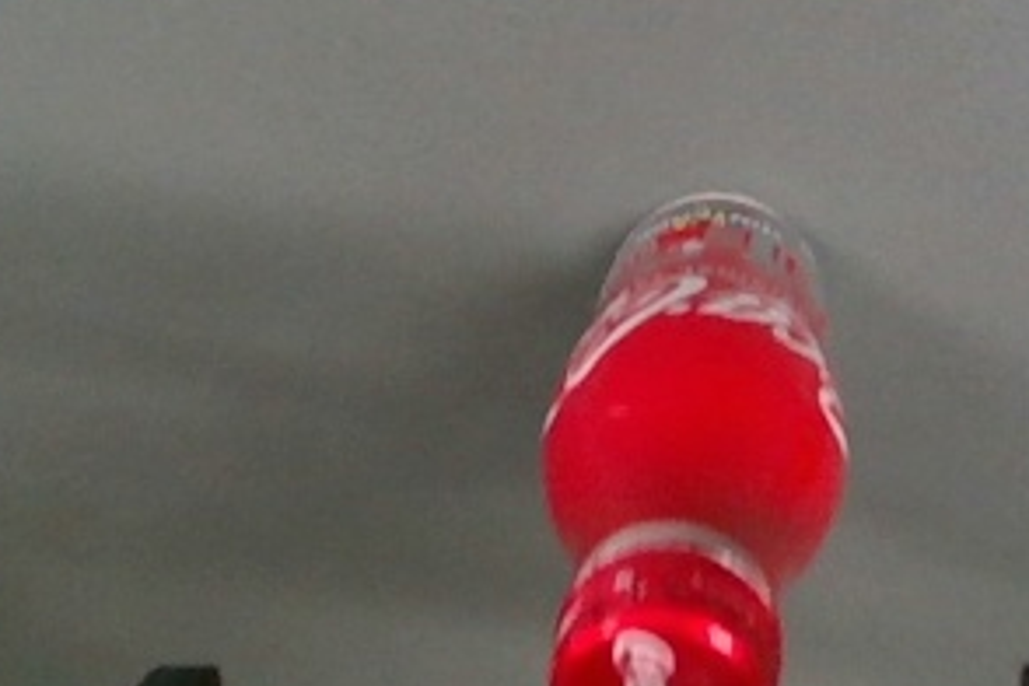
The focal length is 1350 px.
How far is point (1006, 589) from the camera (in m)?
0.345
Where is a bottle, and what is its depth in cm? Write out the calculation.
Location: (694, 435)
Endpoints: (547, 498), (838, 498)
Span in pixels = 838 − 547 = 291 px
Physical span ≈ 4.6 cm
Distance from the camera = focal length × physical span ÷ span in pixels = 1350 × 4.6 ÷ 291 = 21.3 cm
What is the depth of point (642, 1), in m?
0.316
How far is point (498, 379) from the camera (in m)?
0.338
